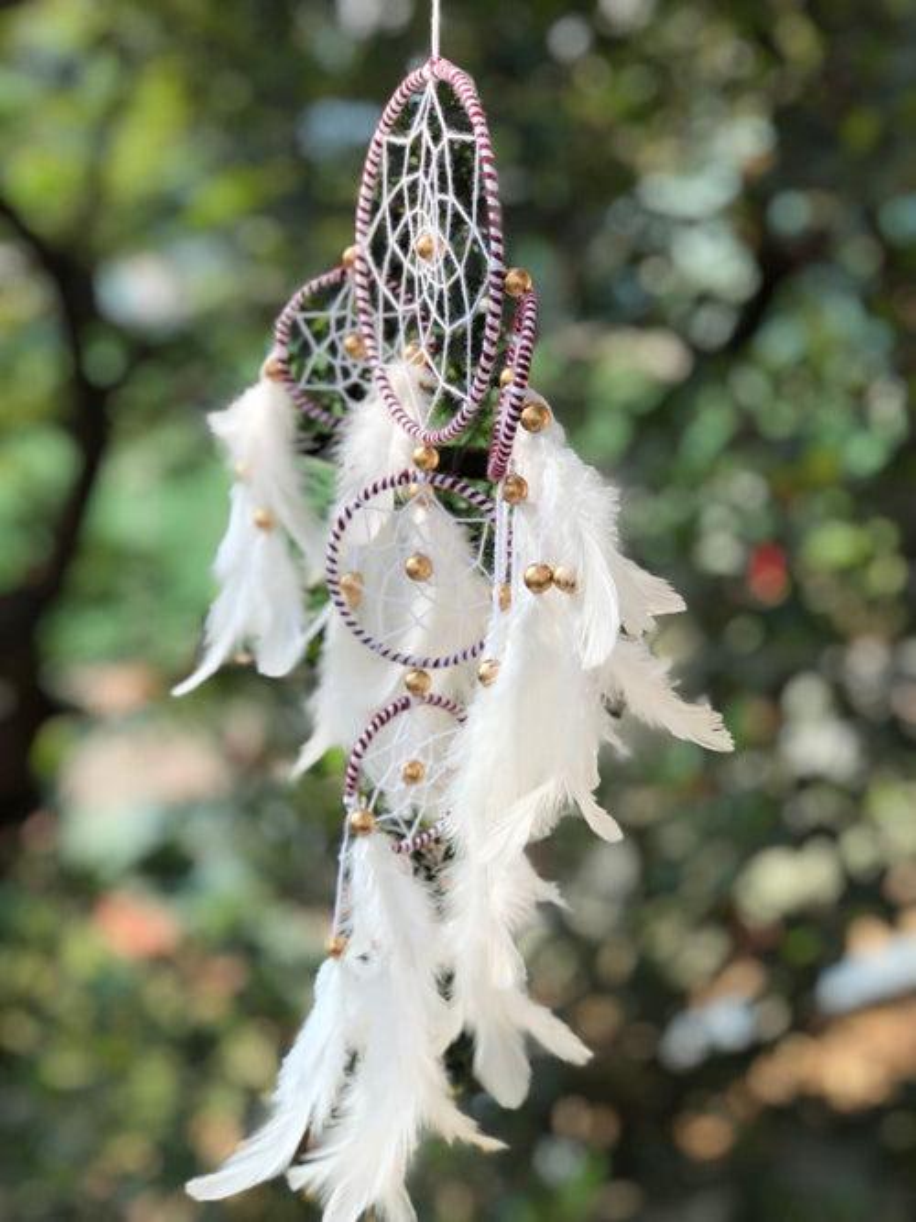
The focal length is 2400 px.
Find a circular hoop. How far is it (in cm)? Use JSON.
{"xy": [381, 286], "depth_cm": 99.4}
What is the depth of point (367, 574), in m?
1.014
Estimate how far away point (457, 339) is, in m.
0.953
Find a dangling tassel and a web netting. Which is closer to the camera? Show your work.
Dangling tassel: at (259, 539), depth ≈ 111.7 cm
Web netting: at (433, 248), depth ≈ 95.0 cm
Compare the depths: 95.0 < 111.7
Closer to the camera: web netting
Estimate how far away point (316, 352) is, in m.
1.093
